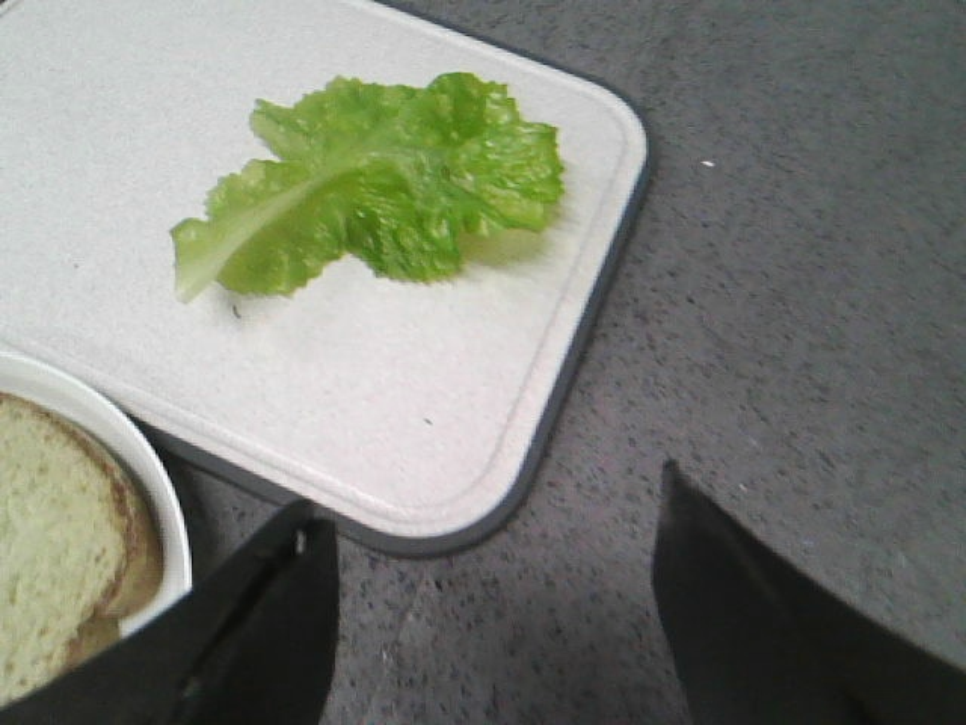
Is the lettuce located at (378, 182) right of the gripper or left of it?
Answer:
Left.
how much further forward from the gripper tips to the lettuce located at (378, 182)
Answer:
Approximately 8.0 inches.
